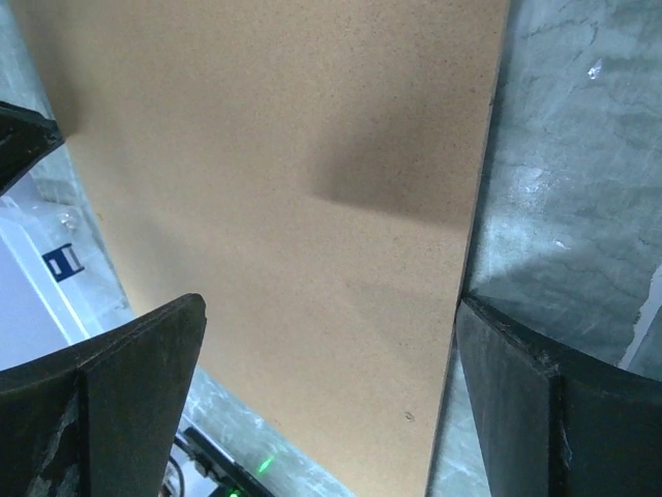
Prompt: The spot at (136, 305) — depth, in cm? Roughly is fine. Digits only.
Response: 42

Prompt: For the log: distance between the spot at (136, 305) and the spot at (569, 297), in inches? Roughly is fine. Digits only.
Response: 15

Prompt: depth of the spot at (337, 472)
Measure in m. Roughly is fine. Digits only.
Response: 0.29

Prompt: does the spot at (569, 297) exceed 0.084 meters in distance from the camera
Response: yes

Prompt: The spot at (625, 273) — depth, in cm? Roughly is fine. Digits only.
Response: 11

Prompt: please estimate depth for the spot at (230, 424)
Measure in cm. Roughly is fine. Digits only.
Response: 41

